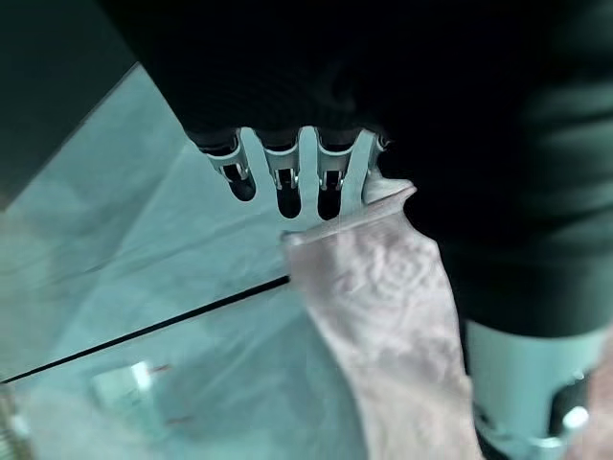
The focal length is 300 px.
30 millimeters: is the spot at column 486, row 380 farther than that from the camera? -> yes
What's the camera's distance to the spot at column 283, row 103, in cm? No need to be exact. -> 7 centimeters
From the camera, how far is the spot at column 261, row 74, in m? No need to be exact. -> 0.06 meters
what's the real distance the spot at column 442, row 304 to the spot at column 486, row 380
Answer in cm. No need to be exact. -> 14 centimeters
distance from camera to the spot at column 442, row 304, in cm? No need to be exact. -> 20 centimeters
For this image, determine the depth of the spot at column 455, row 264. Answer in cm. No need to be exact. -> 7 centimeters
